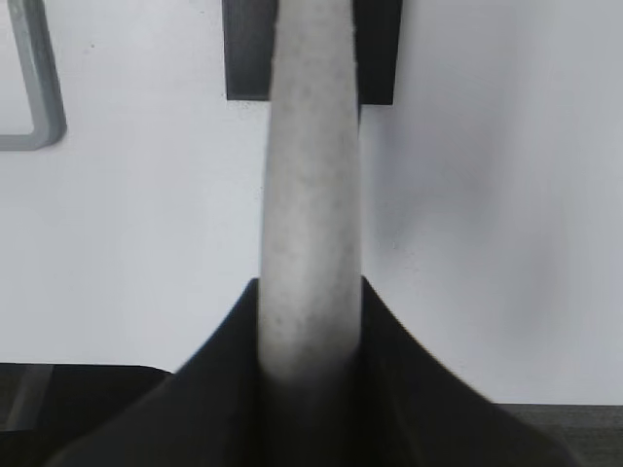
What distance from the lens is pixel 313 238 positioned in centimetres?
8.4

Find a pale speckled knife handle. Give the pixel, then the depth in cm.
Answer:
(311, 176), 8.5 cm

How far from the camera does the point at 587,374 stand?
1.007 feet

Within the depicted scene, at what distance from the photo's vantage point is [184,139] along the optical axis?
24.0 centimetres

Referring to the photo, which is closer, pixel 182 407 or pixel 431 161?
pixel 182 407

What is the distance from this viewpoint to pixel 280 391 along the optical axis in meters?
0.084

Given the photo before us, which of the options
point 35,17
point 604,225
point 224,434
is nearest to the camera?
point 224,434

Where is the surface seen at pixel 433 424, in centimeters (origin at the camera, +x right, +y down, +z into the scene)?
(1.6, 2.7, 6.2)

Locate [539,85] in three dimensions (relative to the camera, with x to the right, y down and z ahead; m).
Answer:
(0.109, -0.063, 0.233)

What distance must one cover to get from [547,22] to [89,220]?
248 mm

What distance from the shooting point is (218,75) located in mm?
228

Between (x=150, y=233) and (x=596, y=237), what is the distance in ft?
0.807

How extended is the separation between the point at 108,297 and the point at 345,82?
0.769ft

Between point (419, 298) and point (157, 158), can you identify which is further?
point (419, 298)

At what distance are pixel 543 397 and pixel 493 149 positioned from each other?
17.7 cm

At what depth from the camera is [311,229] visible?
8.5 cm

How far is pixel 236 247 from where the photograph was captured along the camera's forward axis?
0.870ft

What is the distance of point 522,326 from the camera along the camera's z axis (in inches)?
11.46
